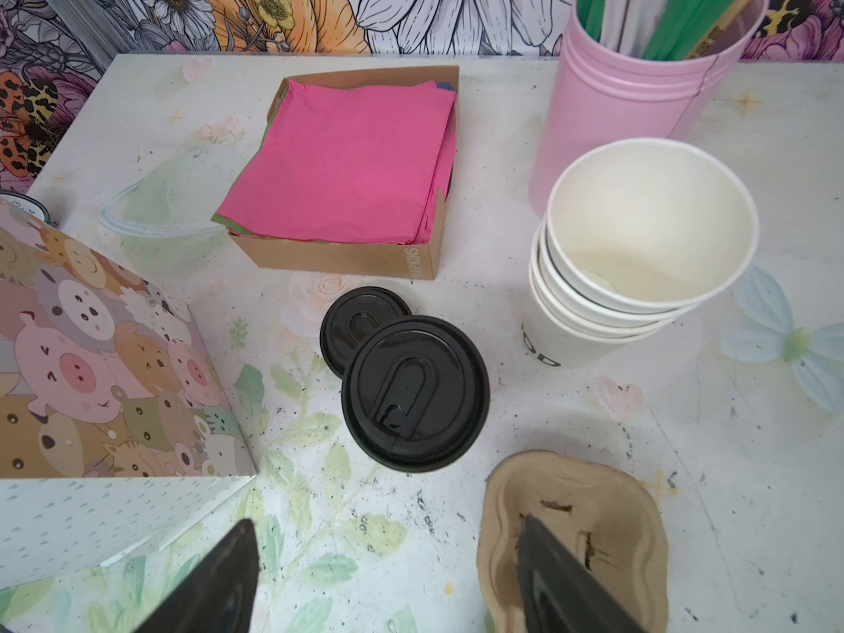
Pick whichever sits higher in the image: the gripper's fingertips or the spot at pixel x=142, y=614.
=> In the image, the gripper's fingertips appear higher than the spot at pixel x=142, y=614.
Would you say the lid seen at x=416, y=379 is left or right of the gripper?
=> Looks like right.
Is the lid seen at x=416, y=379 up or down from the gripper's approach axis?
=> The gripper should go down.
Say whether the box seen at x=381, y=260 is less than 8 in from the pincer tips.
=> Nope
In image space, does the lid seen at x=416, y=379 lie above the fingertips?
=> Yep.
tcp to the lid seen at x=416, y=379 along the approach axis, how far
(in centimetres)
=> Roughly 10.8 cm ahead of the tips.
